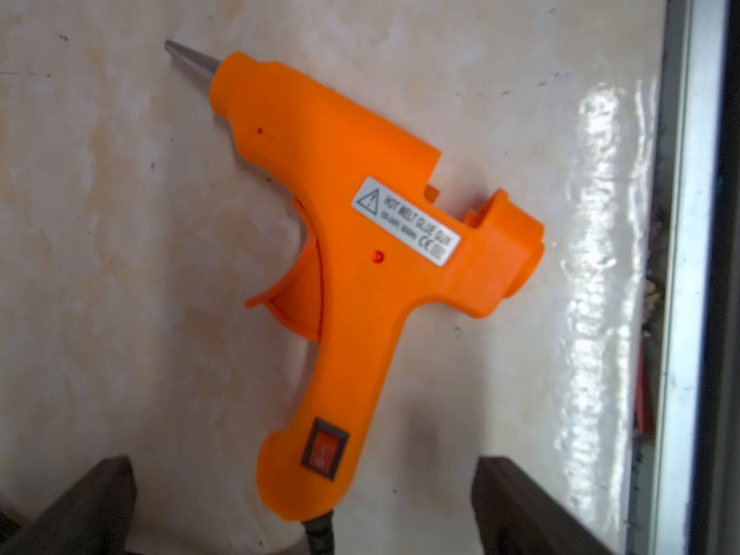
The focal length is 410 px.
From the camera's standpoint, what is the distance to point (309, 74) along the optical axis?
12.9 centimetres

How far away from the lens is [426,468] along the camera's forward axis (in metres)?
0.141

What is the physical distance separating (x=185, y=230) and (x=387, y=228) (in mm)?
78

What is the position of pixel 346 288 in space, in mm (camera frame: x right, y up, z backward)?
(-7, -3, -113)

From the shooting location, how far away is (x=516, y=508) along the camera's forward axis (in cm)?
8.7

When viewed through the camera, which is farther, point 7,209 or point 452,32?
point 7,209

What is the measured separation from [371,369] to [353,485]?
52 mm

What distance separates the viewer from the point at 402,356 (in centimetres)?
13.7

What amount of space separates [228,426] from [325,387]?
5.5cm

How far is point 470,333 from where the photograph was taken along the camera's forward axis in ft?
0.440

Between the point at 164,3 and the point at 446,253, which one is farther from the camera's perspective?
the point at 164,3

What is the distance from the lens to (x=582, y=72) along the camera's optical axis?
4.81 inches

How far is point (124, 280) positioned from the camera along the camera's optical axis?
0.476ft

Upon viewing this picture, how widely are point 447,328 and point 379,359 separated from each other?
0.095 ft

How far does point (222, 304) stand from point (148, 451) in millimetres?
65

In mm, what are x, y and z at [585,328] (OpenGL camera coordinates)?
(60, -13, -131)

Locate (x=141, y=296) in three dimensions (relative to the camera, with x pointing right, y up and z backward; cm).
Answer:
(-8.8, -0.7, -14.5)

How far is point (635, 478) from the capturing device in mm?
136

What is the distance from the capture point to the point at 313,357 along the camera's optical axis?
0.462 feet

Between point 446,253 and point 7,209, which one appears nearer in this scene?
point 446,253
